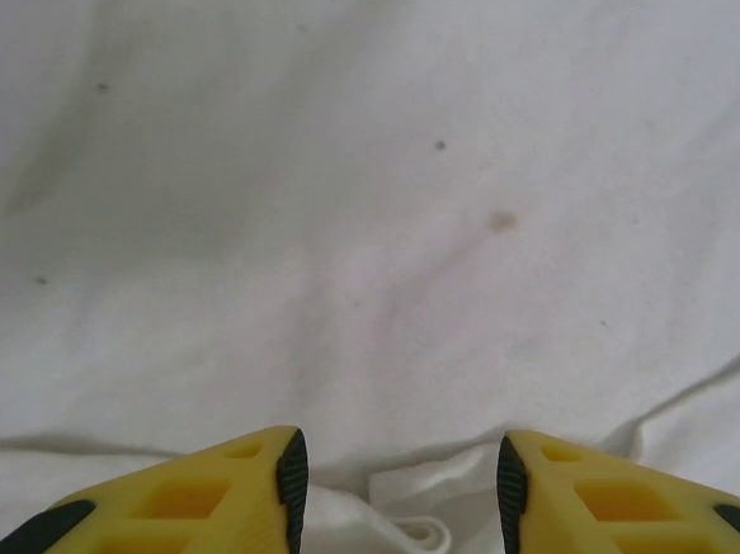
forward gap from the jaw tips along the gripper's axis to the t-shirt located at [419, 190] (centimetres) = 6.0
